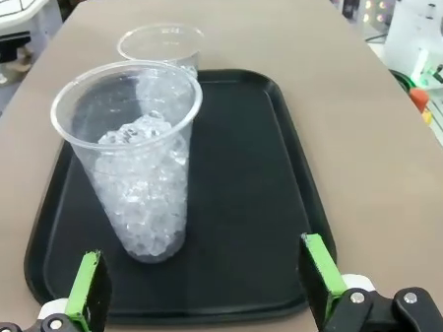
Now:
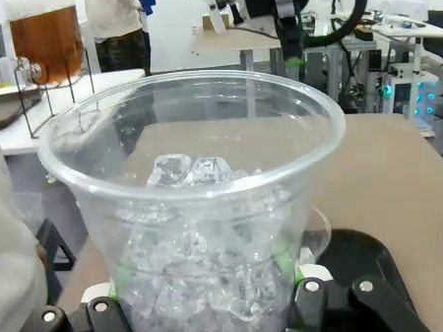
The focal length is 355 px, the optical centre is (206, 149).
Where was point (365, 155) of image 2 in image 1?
[279, 22]
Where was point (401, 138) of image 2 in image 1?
[318, 13]
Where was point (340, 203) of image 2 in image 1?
[245, 54]
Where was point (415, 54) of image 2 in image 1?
out of view
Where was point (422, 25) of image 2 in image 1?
out of view
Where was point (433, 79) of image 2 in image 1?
out of view
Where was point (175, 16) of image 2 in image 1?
out of view
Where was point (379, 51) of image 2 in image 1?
out of view
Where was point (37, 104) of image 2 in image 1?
out of view
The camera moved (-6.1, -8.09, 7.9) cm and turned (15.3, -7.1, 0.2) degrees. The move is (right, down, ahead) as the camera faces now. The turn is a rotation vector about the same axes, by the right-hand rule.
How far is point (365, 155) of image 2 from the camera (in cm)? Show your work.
In image 1: (279, 22)
Lens distortion: too large to triangulate
Depth by eye ≈ 59.8 cm
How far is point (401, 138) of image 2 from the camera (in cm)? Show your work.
In image 1: (318, 13)
Lens distortion: too large to triangulate
Depth by eye ≈ 64.3 cm
